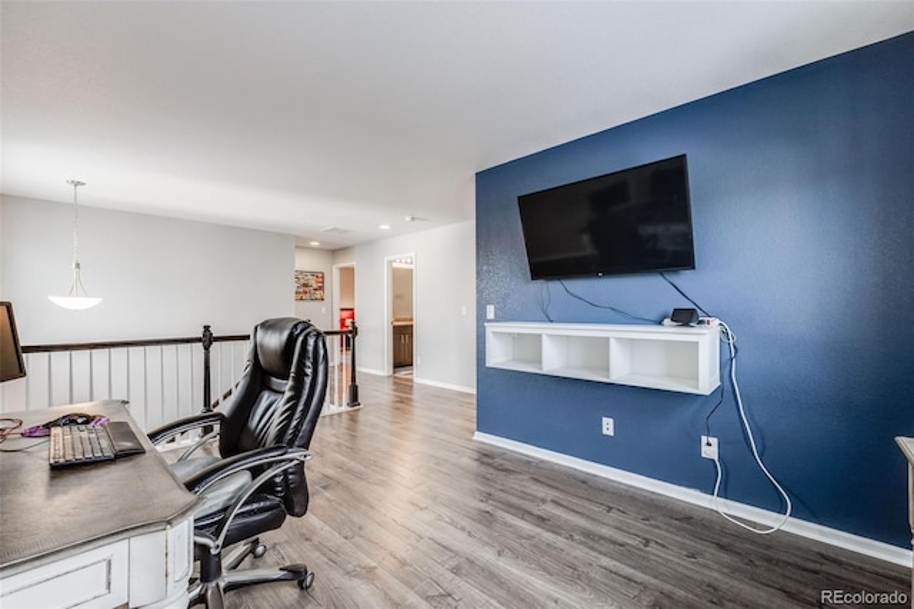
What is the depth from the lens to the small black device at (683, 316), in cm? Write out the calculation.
Edges: (670, 316), (698, 316)
Real size parallel to the image plane ≈ 16.8 cm
Apparent size = 698 - 670 = 28 px
Focal length ≈ 400 px
Distance from the camera = focal length * real size / apparent size = 400 * 16.8 / 28 = 240.0 cm
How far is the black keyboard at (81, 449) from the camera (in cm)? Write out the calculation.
Edges: (48, 449), (110, 441)
Real size parallel to the image plane ≈ 19.8 cm
Apparent size = sqrt((110 - 48)^2 + (449 - 441)^2) = 63 px
Distance from the camera = focal length * real size / apparent size = 400 * 19.8 / 63 = 125.7 cm
